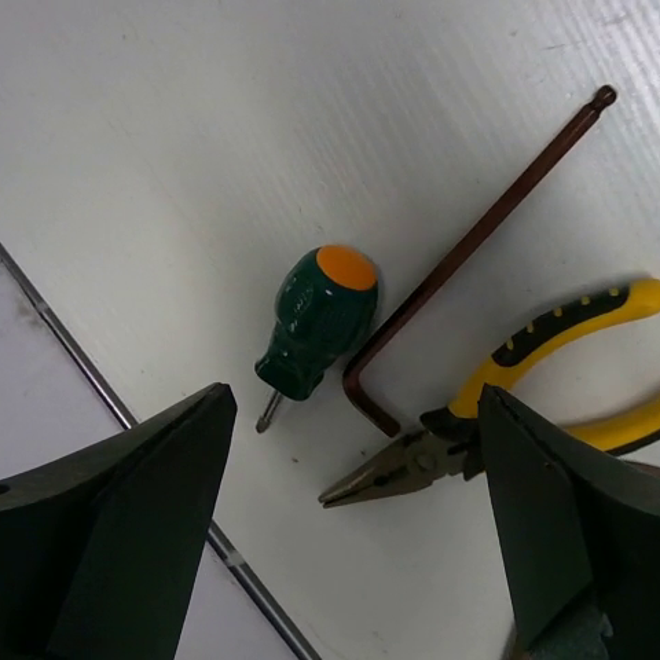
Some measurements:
Input: If the pliers seen at (443, 447) stays put, which way does the copper-brown hex key seen at (585, 120) go to reach it, right or left?
Output: left
Input: Does forward motion of 0.1 m put the gripper's fingertips on the near side of the point level with the copper-brown hex key seen at (585, 120)? Write 1 for yes and 0 for no.
Output: 0
Input: On the screen, which way vertically is the copper-brown hex key seen at (585, 120) from the pliers seen at (443, 447)? Up or down?
Output: up
